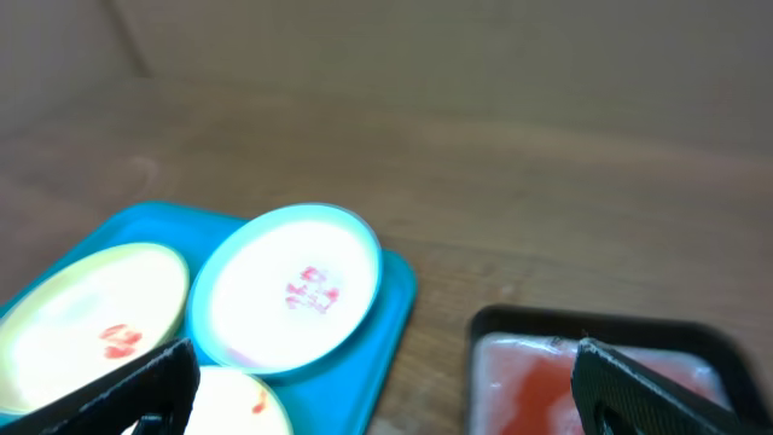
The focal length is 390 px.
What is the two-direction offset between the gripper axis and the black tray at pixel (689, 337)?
225 millimeters to the right; 130 millimeters down
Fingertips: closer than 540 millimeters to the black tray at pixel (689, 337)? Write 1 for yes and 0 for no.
1
